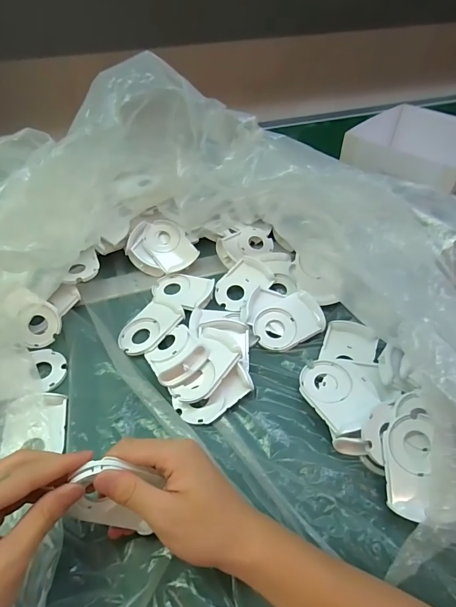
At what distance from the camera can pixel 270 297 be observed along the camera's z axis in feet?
1.488

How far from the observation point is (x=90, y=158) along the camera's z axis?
407 millimetres

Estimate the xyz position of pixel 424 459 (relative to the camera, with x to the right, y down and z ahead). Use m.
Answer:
(0.170, 0.135, 0.311)

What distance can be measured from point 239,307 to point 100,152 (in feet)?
0.797

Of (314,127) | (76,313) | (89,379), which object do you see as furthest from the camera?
(314,127)

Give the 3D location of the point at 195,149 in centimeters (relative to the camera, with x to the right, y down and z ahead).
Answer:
(-4.2, -19.9, 46.7)

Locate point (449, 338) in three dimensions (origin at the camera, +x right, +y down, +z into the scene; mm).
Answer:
(179, 28, 292)

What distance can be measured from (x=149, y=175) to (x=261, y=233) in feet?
0.655

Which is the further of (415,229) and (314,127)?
(314,127)

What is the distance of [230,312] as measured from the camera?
0.455 m

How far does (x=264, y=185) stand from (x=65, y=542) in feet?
1.333

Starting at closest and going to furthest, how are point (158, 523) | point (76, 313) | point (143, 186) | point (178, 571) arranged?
point (158, 523) → point (178, 571) → point (76, 313) → point (143, 186)

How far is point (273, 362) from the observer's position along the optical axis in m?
0.412

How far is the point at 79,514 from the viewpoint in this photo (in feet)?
0.864

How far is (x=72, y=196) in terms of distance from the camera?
0.425m

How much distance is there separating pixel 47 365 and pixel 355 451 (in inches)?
13.34

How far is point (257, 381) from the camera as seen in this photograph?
395mm

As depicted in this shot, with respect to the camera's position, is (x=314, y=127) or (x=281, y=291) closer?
(x=281, y=291)

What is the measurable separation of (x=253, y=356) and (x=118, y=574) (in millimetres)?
235

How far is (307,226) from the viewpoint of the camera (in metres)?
0.459

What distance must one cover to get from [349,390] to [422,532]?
128 millimetres

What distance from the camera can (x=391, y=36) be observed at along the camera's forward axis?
1692mm

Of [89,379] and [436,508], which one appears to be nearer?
[436,508]
